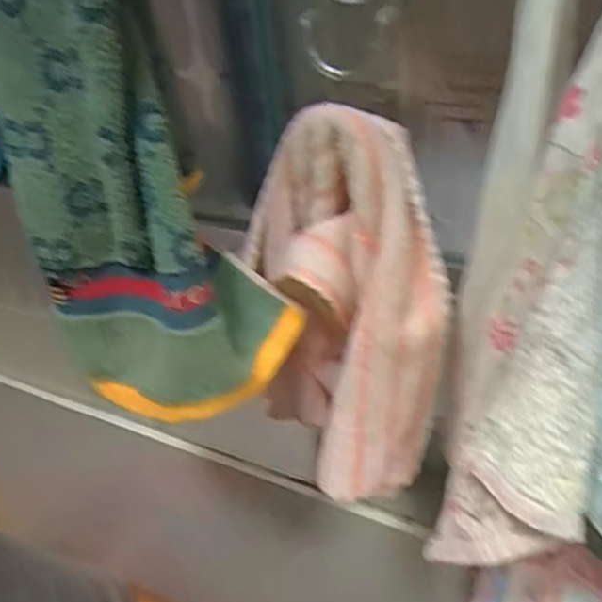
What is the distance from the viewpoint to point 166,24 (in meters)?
0.43

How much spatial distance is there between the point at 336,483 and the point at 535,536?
144mm

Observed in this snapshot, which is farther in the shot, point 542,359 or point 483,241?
point 483,241

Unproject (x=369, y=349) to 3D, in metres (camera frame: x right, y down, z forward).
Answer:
(0.046, 0.032, 0.406)

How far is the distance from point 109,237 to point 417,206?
0.21m

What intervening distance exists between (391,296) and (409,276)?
1.7 centimetres

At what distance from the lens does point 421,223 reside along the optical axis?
1.265ft

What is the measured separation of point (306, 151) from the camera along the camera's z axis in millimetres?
380

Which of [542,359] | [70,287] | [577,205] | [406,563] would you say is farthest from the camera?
[406,563]

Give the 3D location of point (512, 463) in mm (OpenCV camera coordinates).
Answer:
(128, 98, 364)

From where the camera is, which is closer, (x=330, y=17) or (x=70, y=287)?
(x=330, y=17)

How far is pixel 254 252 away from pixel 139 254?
0.284 feet

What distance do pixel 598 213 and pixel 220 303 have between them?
0.26 meters

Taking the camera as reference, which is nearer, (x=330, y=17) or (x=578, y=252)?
(x=578, y=252)

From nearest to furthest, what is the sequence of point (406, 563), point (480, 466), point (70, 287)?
point (480, 466) → point (70, 287) → point (406, 563)

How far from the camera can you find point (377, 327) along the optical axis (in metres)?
0.40

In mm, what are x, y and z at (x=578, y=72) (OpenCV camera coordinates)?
(138, -114, 295)

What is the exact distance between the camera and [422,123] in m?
0.41

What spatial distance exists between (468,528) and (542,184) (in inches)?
9.60

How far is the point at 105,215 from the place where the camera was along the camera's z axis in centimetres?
39.5

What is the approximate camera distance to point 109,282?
424mm

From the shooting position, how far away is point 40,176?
14.81 inches

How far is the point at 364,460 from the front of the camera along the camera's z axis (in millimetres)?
443
